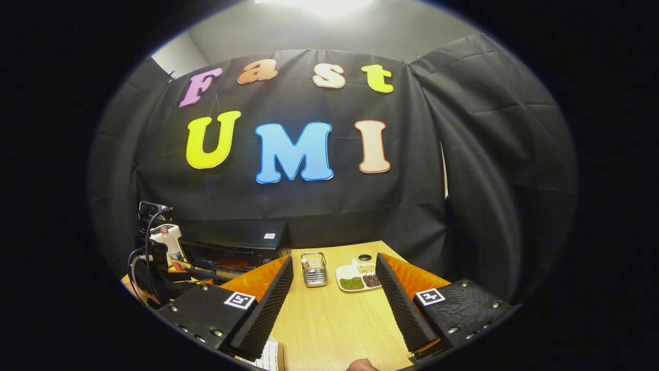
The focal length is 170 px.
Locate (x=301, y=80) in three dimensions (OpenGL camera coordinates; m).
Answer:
(-0.158, 0.634, -0.664)

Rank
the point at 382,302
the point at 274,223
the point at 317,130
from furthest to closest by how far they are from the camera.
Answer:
the point at 317,130
the point at 274,223
the point at 382,302

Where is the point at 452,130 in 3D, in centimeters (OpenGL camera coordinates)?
(63.6, 35.5, -65.2)

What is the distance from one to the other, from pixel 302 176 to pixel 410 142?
22.56 inches

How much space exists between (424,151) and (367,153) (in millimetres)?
326

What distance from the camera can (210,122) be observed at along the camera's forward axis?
0.597m

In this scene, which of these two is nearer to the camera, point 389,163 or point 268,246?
point 268,246

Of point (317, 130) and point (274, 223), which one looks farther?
point (317, 130)

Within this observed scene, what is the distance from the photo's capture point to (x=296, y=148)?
679 mm

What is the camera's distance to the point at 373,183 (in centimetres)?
74.0

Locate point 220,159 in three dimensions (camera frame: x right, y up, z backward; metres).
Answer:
(-0.513, 0.151, -0.621)

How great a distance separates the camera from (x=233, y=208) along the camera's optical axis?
655 mm

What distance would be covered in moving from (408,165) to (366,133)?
277mm

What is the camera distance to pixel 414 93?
750 mm

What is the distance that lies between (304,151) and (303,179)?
0.136 meters

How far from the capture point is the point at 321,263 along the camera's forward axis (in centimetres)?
47.6

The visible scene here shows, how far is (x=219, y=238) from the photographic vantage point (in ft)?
1.190

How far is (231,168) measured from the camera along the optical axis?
0.642m

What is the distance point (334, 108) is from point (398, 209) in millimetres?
633

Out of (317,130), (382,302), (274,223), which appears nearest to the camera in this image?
(382,302)

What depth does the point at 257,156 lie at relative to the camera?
65.8 cm

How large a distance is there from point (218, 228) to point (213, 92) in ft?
2.685

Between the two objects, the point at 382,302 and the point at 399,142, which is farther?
the point at 399,142
